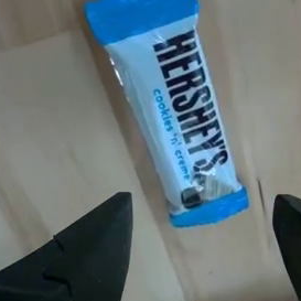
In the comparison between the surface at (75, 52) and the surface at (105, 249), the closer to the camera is the surface at (105, 249).
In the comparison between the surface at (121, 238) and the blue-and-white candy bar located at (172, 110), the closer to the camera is the surface at (121, 238).
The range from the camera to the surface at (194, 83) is 11.7 centimetres.
